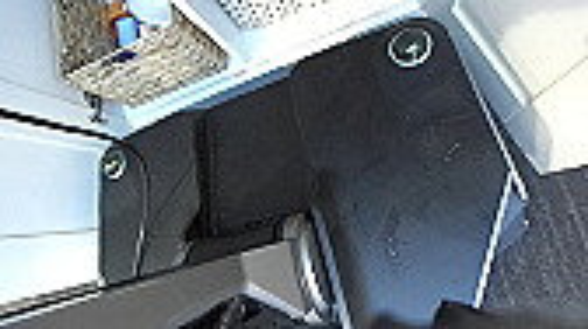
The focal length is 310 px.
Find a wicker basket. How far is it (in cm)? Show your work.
Pixel: (180, 57)
Opposite edges: (61, 52), (222, 52)
Span in pixels = 222 − 61 = 161 px
Physical span ≈ 35.6 cm
Depth = focal length × physical span / span in pixels = 310 × 35.6 / 161 = 68.5 cm
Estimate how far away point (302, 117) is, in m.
0.455
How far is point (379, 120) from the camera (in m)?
0.410
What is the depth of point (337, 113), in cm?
43.5
